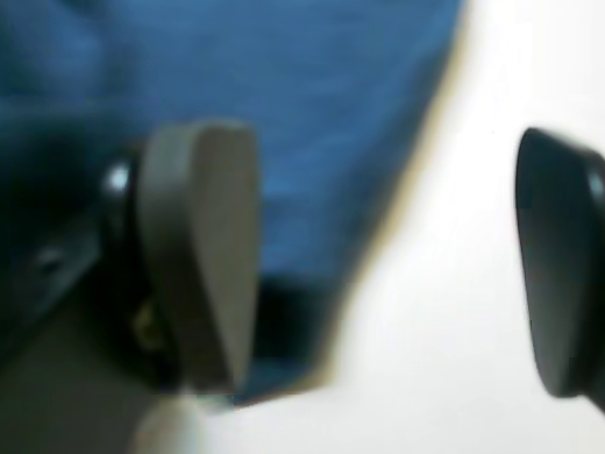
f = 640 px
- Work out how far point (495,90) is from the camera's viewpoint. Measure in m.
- 0.252 m
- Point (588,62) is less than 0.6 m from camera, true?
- Yes
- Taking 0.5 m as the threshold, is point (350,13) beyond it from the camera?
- No
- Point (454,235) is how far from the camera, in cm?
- 22.9 cm
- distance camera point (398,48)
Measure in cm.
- 26.0 cm
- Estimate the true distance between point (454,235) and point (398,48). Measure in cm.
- 8.4 cm
